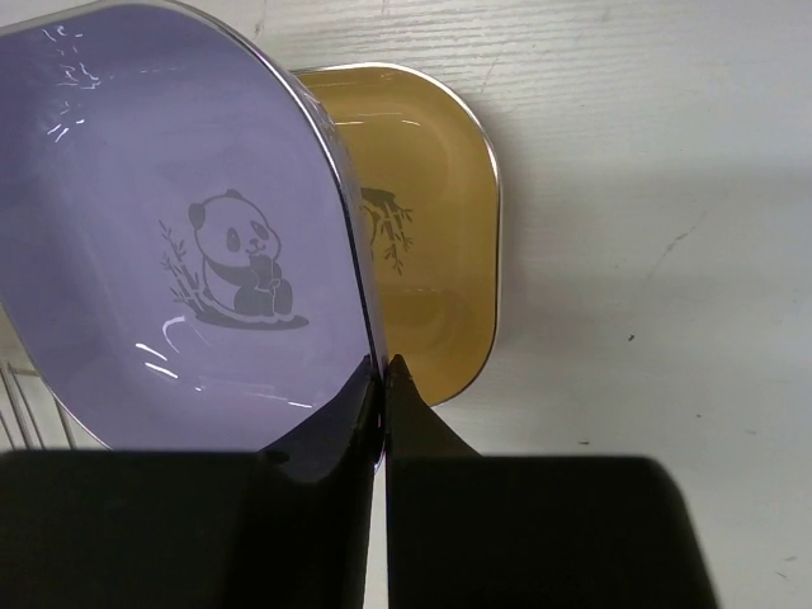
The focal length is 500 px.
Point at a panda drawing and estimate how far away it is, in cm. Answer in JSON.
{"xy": [235, 237], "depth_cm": 17.0}
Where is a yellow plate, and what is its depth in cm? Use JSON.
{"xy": [421, 151], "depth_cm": 21.7}
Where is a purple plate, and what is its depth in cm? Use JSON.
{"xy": [187, 297], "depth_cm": 18.3}
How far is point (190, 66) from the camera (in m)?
0.147
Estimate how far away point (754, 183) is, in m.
0.192
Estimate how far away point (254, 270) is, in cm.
17.3
